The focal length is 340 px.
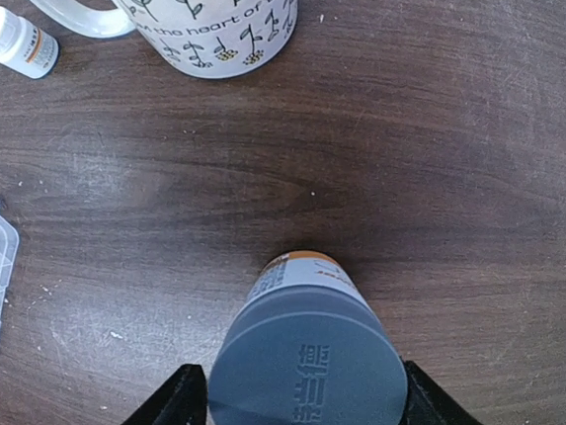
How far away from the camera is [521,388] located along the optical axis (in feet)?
0.591

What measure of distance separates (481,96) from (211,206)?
0.177m

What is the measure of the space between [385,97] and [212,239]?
126 millimetres

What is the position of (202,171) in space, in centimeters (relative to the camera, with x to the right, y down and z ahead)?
(-4.4, -2.3, 18.1)

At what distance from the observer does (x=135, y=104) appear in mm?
181

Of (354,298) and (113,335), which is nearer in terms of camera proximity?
(354,298)

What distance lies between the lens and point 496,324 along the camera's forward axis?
0.179 metres

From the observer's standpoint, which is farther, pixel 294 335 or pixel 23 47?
pixel 23 47

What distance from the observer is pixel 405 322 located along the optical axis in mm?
181

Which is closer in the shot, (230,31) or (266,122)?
(230,31)

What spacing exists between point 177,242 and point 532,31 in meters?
0.286

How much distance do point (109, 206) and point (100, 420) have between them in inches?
6.27

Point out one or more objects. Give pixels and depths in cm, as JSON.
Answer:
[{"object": "grey-capped bottle", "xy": [308, 358], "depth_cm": 7.3}]

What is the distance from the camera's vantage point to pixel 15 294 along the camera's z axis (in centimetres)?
18.7

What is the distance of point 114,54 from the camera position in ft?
0.594

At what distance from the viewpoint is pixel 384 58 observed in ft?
0.580

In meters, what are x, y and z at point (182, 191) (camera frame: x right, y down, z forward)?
(-0.056, -0.012, 0.182)

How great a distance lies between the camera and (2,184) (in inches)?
7.31
